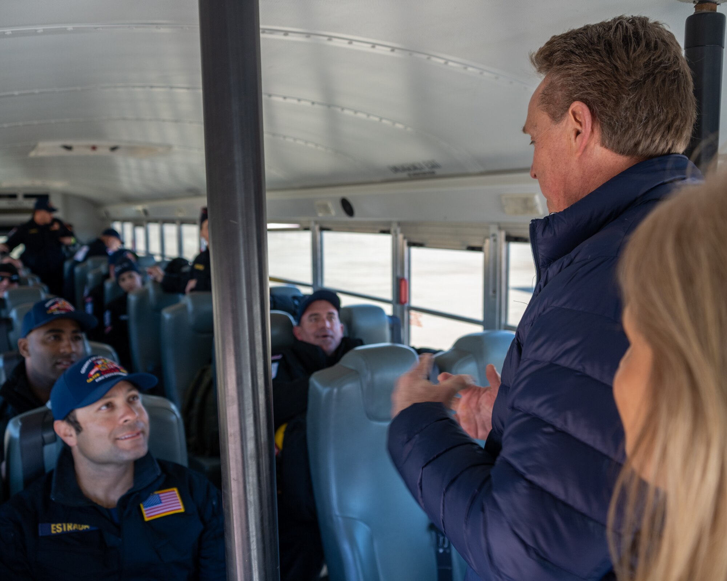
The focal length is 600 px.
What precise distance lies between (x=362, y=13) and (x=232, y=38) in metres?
1.38

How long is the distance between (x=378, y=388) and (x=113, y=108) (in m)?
2.88

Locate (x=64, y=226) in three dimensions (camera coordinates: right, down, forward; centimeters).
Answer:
(-452, -97, 903)

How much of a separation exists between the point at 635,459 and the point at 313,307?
3486mm

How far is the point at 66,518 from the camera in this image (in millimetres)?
2041

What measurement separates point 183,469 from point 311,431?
1.70 feet

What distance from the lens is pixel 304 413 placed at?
10.3 ft

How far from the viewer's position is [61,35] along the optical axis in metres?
2.39

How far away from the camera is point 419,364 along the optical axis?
1.26m

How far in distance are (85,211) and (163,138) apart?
9363 millimetres

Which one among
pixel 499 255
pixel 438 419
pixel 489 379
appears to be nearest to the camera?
pixel 438 419

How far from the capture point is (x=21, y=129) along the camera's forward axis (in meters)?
4.74

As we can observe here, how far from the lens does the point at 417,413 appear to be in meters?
1.10

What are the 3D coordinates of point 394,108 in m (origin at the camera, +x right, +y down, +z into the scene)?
(0.17, -0.99, 3.27)

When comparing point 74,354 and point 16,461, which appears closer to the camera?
point 16,461

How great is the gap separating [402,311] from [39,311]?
9.96ft

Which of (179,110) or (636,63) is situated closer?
(636,63)

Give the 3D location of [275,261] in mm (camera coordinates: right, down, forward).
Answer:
(-1189, -385, 8078)

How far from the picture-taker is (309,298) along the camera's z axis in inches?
163

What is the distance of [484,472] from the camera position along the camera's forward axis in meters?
0.92

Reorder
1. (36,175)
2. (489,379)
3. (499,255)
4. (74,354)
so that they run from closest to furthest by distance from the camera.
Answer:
(489,379)
(74,354)
(499,255)
(36,175)

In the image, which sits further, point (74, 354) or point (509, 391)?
point (74, 354)

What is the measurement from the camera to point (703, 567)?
1.82 feet
